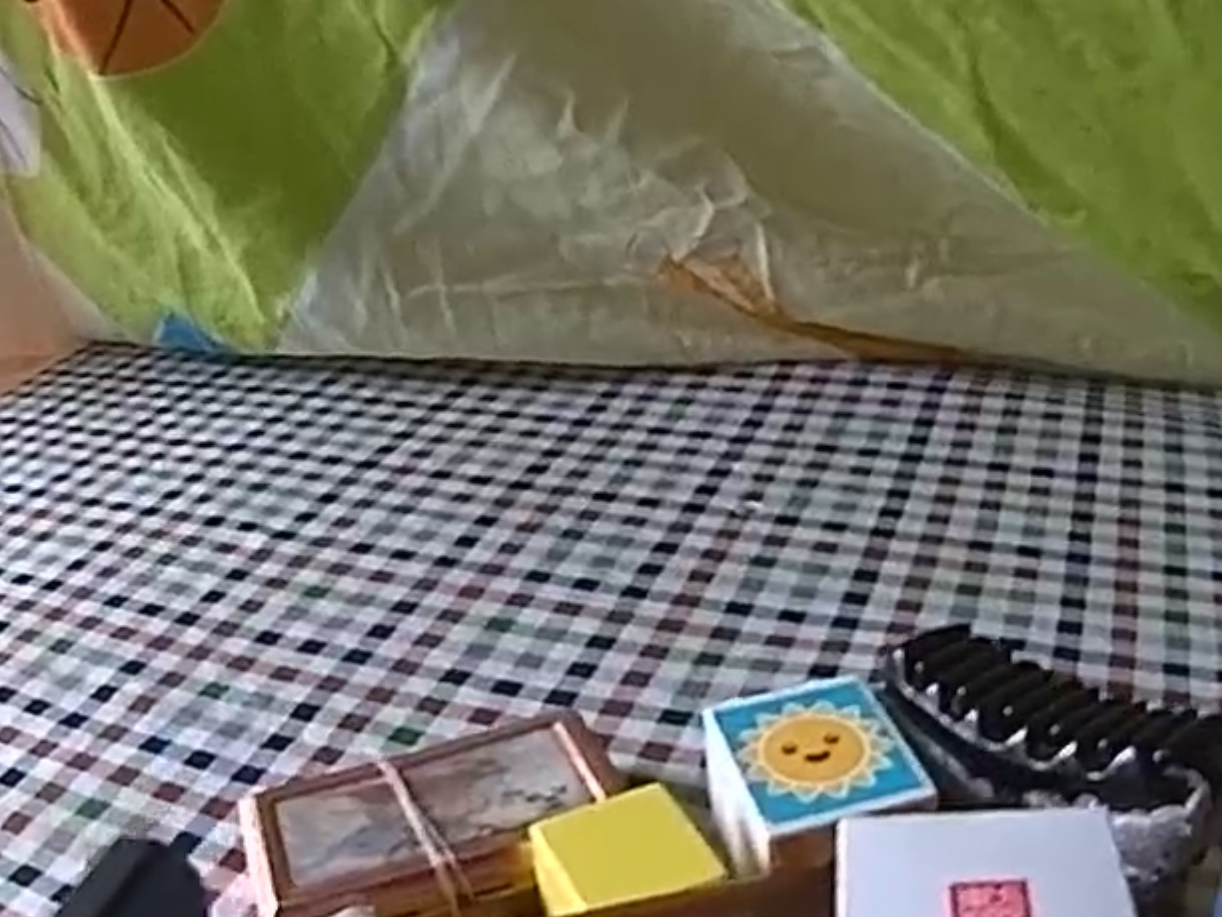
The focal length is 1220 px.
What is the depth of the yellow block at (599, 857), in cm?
20.6
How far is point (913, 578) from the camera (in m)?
0.322
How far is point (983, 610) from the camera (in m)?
0.308
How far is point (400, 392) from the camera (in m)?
0.445
